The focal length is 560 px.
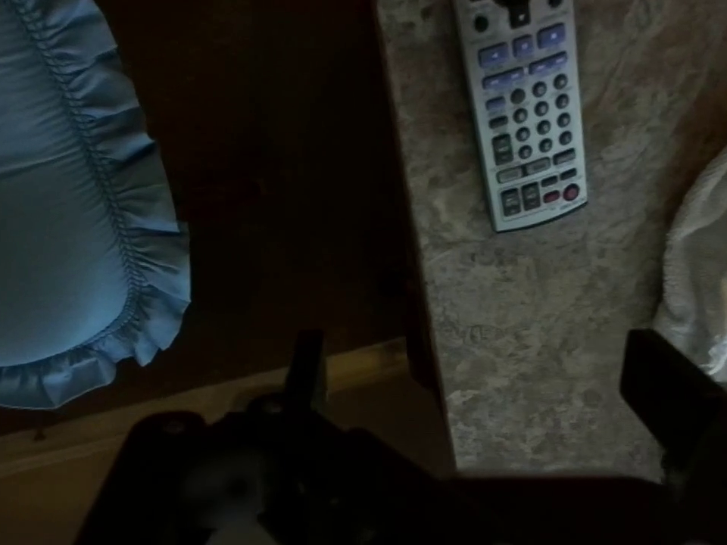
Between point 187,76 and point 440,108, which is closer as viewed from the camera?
point 440,108

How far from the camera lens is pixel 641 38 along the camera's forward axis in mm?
262

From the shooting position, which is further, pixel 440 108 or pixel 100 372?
pixel 100 372

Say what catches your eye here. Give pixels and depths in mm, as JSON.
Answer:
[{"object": "grey remote control", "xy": [525, 113], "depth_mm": 251}, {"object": "seat cushion", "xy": [14, 197], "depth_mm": 355}, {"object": "tabletop", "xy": [530, 318], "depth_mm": 324}]

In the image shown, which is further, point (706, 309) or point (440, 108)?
point (706, 309)

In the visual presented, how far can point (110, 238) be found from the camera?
1.264 ft

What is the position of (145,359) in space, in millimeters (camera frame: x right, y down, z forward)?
(-174, 69, 447)

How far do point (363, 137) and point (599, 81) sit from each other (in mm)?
568

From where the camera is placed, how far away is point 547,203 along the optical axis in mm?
278

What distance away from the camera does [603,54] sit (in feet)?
0.865

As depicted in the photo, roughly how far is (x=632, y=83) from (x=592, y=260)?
0.314 ft

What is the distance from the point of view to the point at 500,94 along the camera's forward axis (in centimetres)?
24.7

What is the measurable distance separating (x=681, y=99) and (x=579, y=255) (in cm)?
9.3

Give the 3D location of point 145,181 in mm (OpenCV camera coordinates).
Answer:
(-147, -62, 378)

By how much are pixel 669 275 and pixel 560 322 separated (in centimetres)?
6.3

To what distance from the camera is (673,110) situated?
0.280 metres

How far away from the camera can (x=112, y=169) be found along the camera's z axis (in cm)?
37.4

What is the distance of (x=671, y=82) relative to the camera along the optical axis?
0.273m
